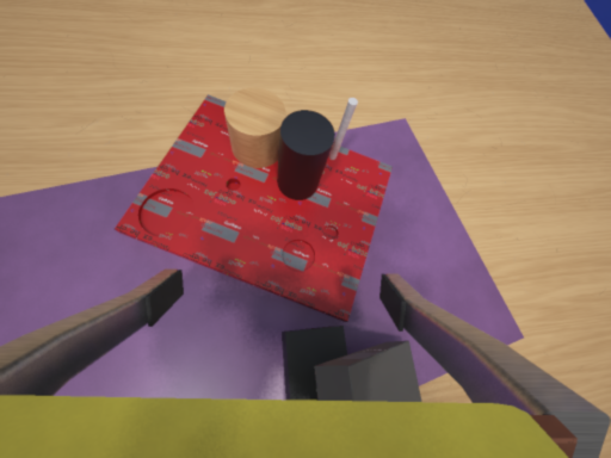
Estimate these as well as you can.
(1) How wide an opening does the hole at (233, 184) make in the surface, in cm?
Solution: approx. 1.2 centimetres
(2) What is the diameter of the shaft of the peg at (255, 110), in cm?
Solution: approx. 4.5 centimetres
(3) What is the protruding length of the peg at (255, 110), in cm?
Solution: approx. 4.3 centimetres
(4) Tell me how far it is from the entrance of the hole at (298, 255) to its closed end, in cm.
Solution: approx. 0.4 centimetres
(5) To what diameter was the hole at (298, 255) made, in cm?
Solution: approx. 2.6 centimetres
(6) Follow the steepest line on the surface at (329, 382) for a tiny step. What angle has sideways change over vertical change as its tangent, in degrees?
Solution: approx. 49 deg
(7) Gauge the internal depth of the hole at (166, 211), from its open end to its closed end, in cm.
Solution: approx. 0.5 centimetres
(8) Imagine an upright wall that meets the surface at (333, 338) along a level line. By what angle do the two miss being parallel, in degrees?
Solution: approx. 90 deg
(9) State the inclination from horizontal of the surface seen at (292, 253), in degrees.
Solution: approx. 0 deg
